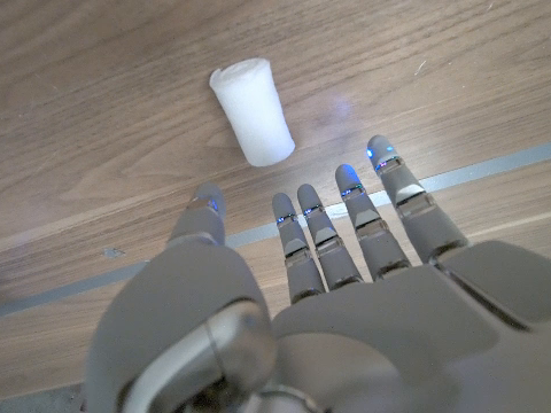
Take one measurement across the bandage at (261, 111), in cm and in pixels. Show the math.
Physical size ≈ 3.1 cm
Edge pixels: (230, 121), (280, 106)
Apparent size = √((280 - 230)² + (121 - 106)²) = 52 px
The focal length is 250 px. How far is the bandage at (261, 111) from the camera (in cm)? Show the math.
Distance = focal length · physical size / apparent size = 250 · 3.1 / 52 = 14.9 cm
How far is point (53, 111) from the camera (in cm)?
16.0
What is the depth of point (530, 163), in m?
0.231
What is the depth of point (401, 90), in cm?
17.3
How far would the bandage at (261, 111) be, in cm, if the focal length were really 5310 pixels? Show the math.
Distance = focal length · physical size / apparent size = 5310 · 3.1 / 52 = 316.6 cm
